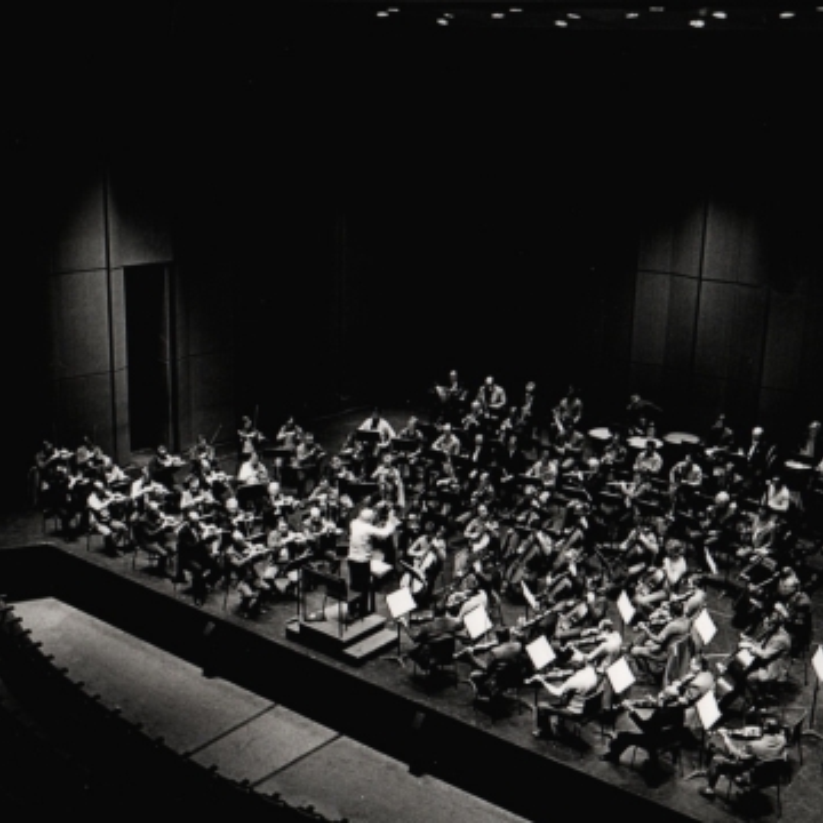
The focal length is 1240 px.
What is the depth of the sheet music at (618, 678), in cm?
1025.8
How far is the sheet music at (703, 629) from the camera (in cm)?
1094.1
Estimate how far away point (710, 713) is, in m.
9.691
